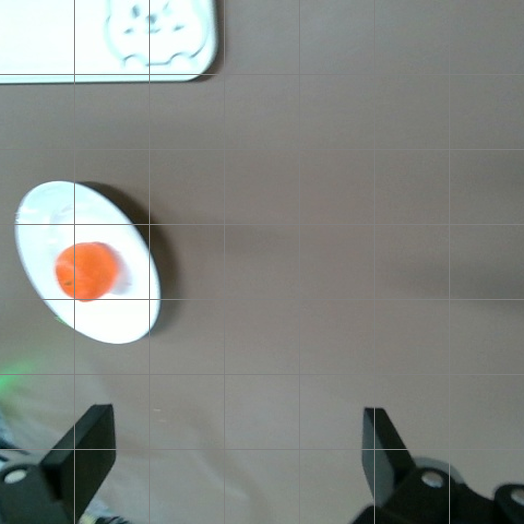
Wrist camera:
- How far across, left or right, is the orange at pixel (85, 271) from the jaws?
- 20.6 centimetres to the left.
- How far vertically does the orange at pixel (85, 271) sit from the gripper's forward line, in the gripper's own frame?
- 1.1 centimetres up.
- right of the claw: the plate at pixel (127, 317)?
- No.
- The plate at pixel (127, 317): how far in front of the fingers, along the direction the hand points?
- 38.8 centimetres.
